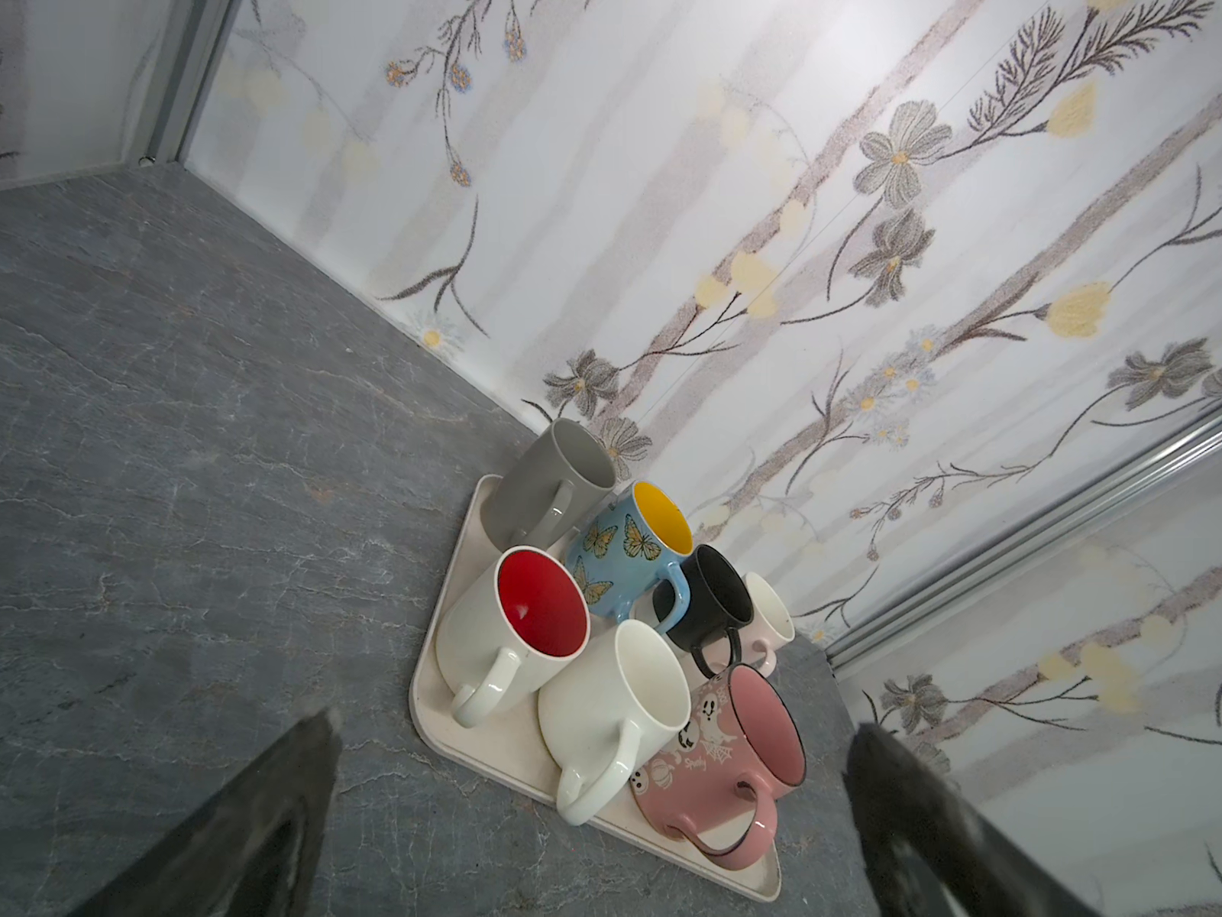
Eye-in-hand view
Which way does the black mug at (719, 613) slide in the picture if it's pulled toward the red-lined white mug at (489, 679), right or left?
left
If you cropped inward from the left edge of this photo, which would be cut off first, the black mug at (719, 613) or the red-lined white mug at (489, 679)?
the red-lined white mug
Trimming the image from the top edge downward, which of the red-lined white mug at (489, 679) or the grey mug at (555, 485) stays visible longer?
the red-lined white mug
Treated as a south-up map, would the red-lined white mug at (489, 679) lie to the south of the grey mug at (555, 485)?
no
